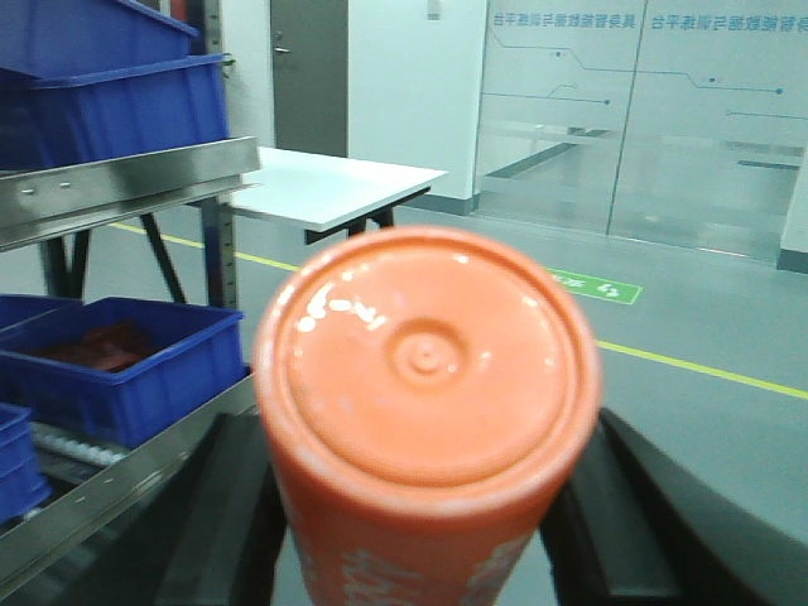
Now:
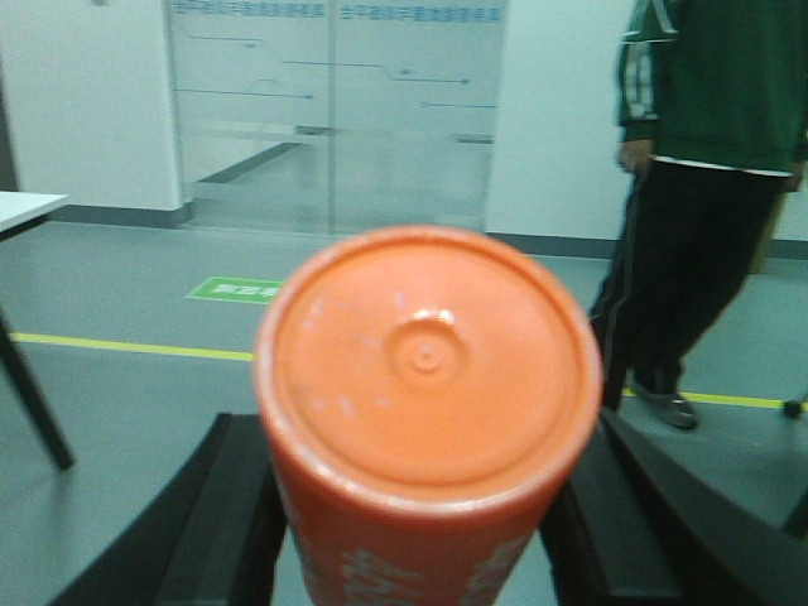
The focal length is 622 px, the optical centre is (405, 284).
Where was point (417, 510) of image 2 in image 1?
[414, 509]
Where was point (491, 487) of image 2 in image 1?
[489, 486]
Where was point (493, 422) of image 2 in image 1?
[491, 420]
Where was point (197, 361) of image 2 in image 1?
hidden
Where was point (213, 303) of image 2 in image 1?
hidden
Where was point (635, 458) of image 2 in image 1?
on the gripper
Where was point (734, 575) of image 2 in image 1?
on the gripper
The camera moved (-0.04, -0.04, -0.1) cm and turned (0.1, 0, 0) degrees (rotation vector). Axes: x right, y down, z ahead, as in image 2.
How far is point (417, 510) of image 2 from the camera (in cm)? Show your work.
Same point in image 1: (414, 509)
Lens distortion: small
Without the rotation = (414, 509) rotated by (-0.1, 0, 0) degrees = (414, 510)
Parallax in x = 414 - 417 = -3 px, too small to triangulate
Estimated depth ≈ 7.5 cm
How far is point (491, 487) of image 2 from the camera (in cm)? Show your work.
Same point in image 1: (489, 486)
Lens distortion: small
Without the rotation = (489, 486) rotated by (-0.1, 0, 0) degrees = (489, 487)
Parallax in x = 489 - 491 = -2 px, too small to triangulate
Estimated depth ≈ 7.7 cm
